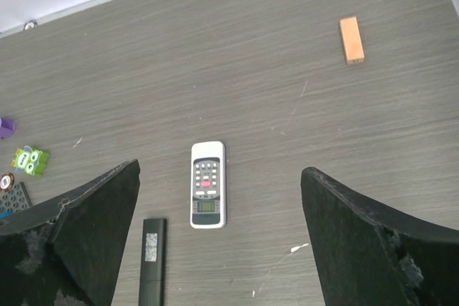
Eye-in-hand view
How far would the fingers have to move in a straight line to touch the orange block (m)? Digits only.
0.428
